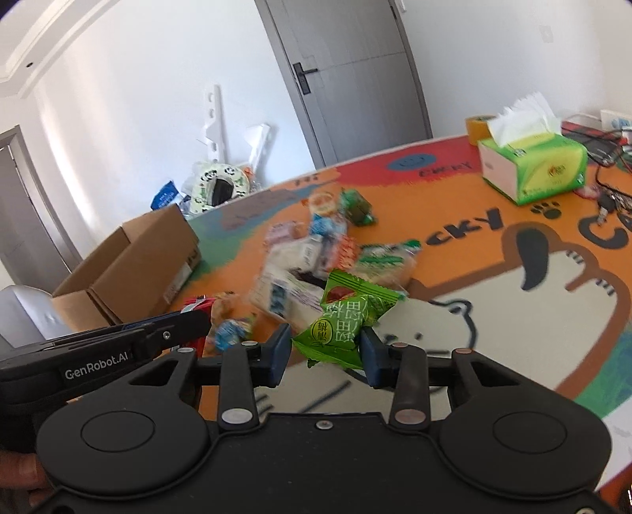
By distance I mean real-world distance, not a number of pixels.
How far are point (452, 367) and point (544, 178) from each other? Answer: 12 inches
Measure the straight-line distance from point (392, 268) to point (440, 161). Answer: 13 inches
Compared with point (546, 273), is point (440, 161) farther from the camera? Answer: yes
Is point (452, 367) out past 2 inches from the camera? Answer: yes
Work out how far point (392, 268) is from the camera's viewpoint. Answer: 10 inches
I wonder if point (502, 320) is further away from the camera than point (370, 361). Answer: yes
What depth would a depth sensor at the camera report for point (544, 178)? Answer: 10 inches
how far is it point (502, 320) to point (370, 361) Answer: 5 inches
